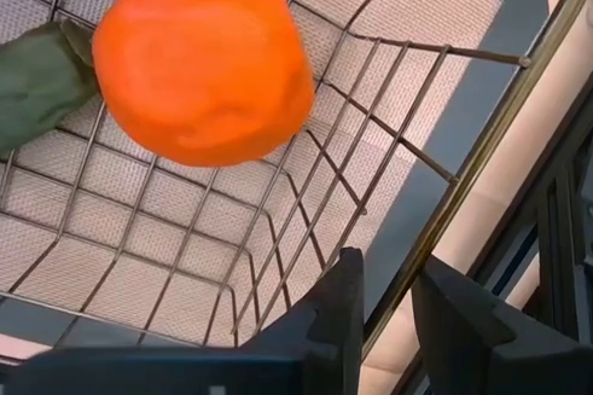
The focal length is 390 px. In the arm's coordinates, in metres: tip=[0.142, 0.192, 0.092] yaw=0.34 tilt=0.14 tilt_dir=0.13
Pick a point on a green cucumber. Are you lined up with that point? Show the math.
Green cucumber: pixel (34, 81)
Where the gripper would land: (393, 265)
Offset right in the image ≈ -0.123 m
Offset up in the image ≈ 0.043 m
Image right, in the arm's axes = (cos(yaw), sin(yaw)) = (cos(0.34), sin(0.34)) = (0.943, 0.333)
Image up, in the arm's axes = (-sin(yaw), cos(yaw)) = (-0.333, 0.943)
Move = offset right * image right + offset up * image up = -0.123 * (0.943, 0.333) + 0.043 * (-0.333, 0.943) = (-0.130, 0.000) m
New position = tip + move = (0.142, 0.192) + (-0.130, 0.000) = (0.012, 0.192) m
Distance to move = sqrt((-0.130)^2 + 0.000^2) = 0.130 m
Lined up (within 0.02 m)? 0.130 >= 0.02, so no
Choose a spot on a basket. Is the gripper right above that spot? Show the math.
Basket: pixel (162, 250)
Where the gripper would land: (393, 265)
Offset right in the image ≈ -0.102 m
Offset up in the image ≈ -0.048 m (measured in the arm's xy plane; from this camera angle, the point appears above the landing spot)
Image right, in the arm's axes = (cos(yaw), sin(yaw)) = (cos(0.34), sin(0.34)) = (0.943, 0.333)
Image up, in the arm's axes = (-sin(yaw), cos(yaw)) = (-0.333, 0.943)
Move = offset right * image right + offset up * image up = -0.102 * (0.943, 0.333) + (-0.048) * (-0.333, 0.943) = (-0.080, -0.079) m
New position = tip + move = (0.142, 0.192) + (-0.080, -0.079) = (0.062, 0.113) m
Distance to move = sqrt((-0.080)^2 + (-0.079)^2) = 0.112 m
Lined up (within 0.02 m)? 0.112 >= 0.02, so no
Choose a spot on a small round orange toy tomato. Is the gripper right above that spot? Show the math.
Small round orange toy tomato: pixel (203, 68)
Where the gripper would land: (393, 265)
Offset right in the image ≈ -0.053 m
Offset up in the image ≈ 0.050 m
Image right, in the arm's axes = (cos(yaw), sin(yaw)) = (cos(0.34), sin(0.34)) = (0.943, 0.333)
Image up, in the arm's axes = (-sin(yaw), cos(yaw)) = (-0.333, 0.943)
Move = offset right * image right + offset up * image up = -0.053 * (0.943, 0.333) + 0.050 * (-0.333, 0.943) = (-0.067, 0.030) m
New position = tip + move = (0.142, 0.192) + (-0.067, 0.030) = (0.075, 0.222) m
Distance to move = sqrt((-0.067)^2 + 0.030^2) = 0.073 m
Lined up (within 0.02 m)? 0.073 >= 0.02, so no
